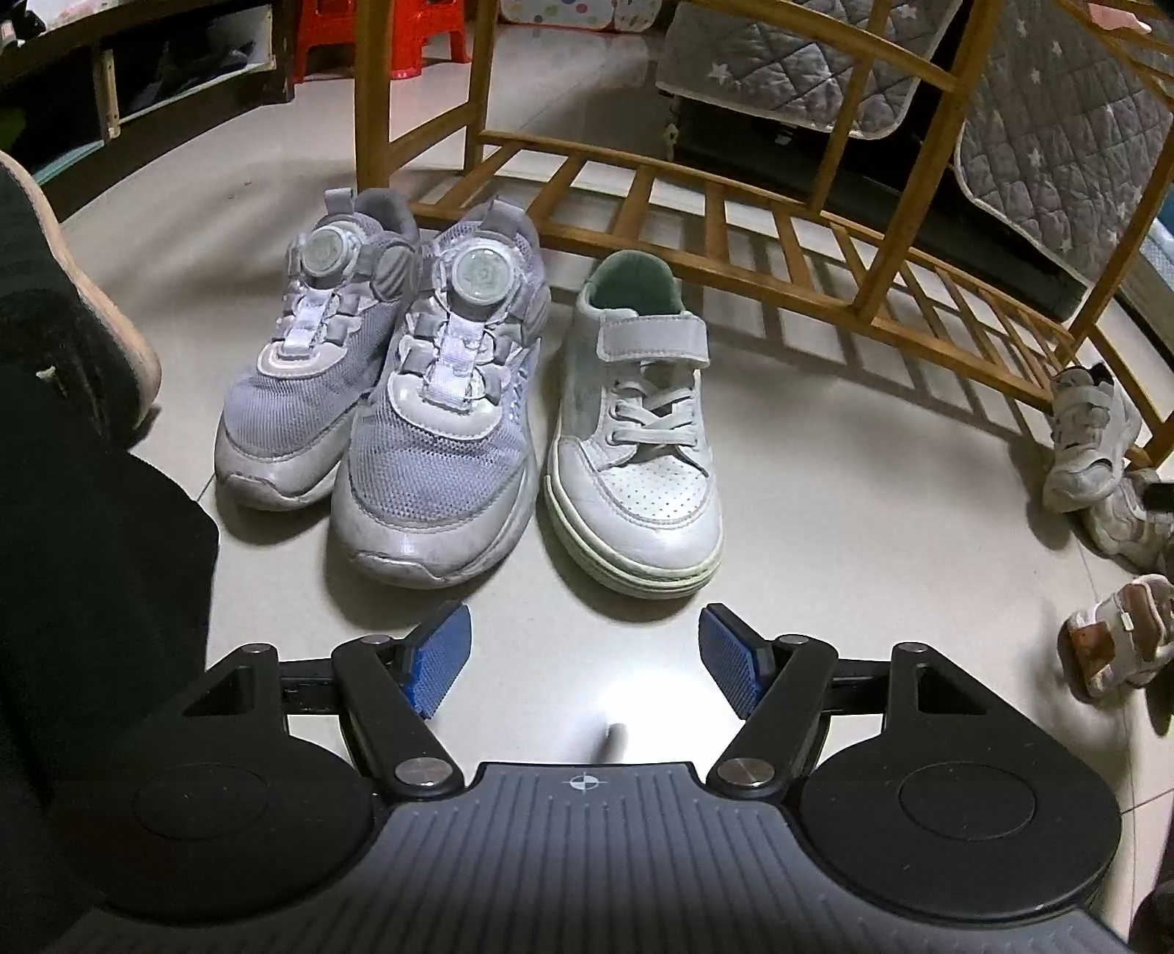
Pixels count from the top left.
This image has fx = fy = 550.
Guess how far the white strap sneaker at pixel column 633, row 505 is from the lens. A rough figure will do. Tell me briefly.
23 centimeters or so.
Before I do anything, I need to know how wide the white strap sneaker at pixel column 633, row 505 is. A rough figure will do. Tell me briefly.
7 centimeters or so.
